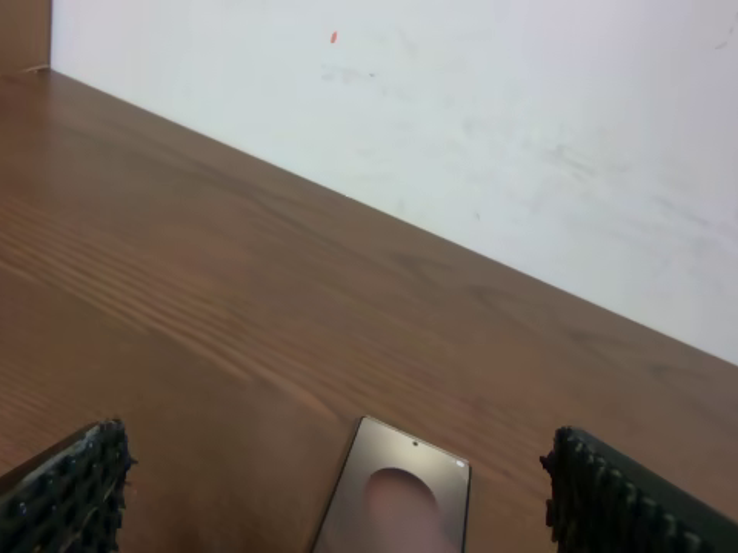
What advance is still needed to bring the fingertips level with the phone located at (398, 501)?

~13.0cm

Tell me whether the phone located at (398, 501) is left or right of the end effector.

right

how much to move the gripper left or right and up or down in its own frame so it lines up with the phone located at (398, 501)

right by 2.9cm, down by 17.0cm

